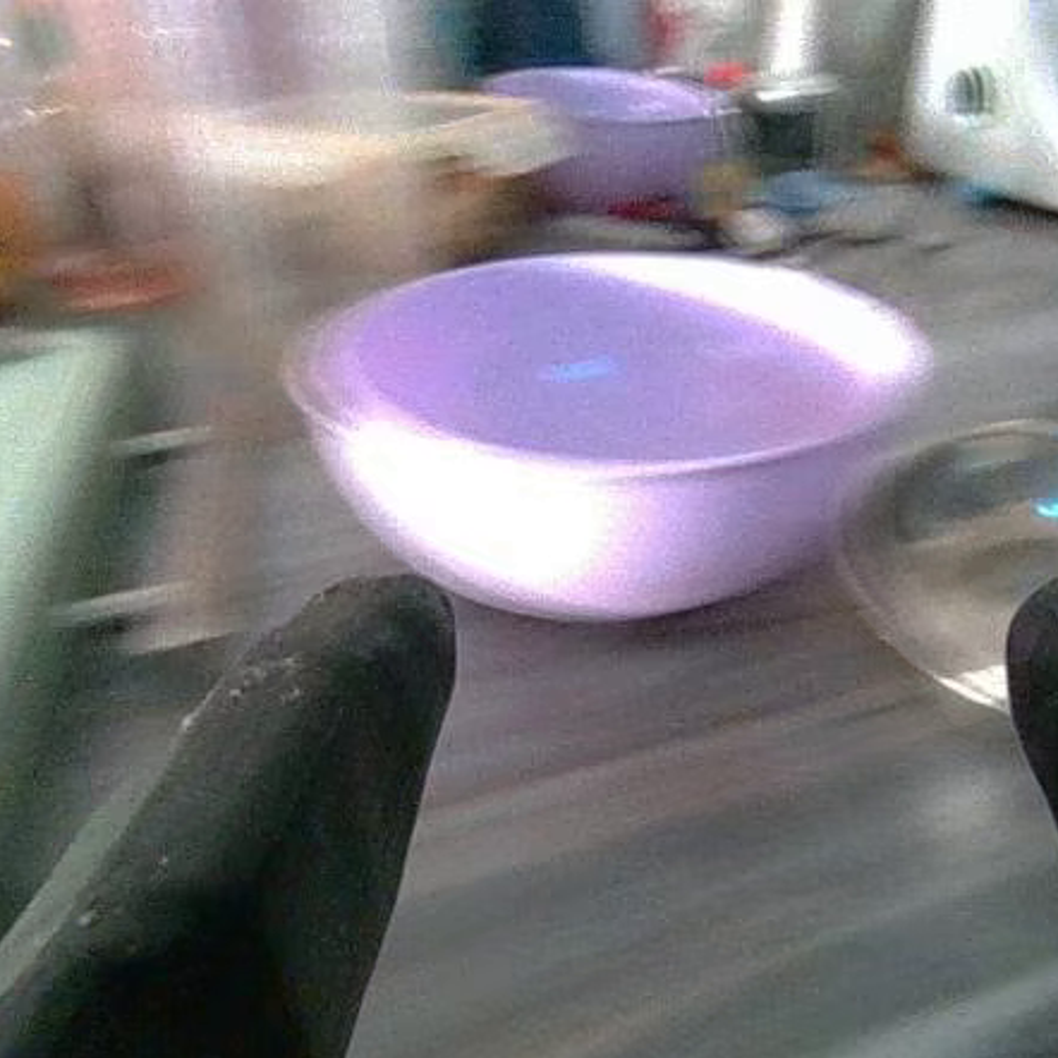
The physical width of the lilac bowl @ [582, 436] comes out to 0.127 m.
